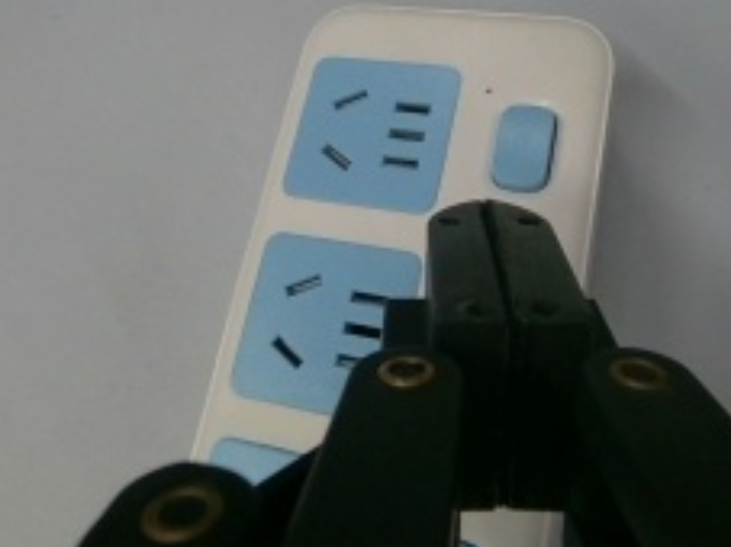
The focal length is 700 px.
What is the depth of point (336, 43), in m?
0.16
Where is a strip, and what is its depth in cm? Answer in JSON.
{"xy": [439, 123], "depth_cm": 14.9}
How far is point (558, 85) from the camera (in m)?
0.15
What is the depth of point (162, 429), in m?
0.17
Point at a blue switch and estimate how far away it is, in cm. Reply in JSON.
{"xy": [520, 146], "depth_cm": 14.3}
